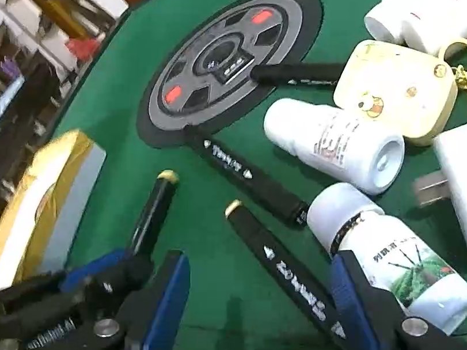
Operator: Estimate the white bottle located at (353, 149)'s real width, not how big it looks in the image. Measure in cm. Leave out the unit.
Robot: 3
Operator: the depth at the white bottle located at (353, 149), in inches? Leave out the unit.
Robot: 6
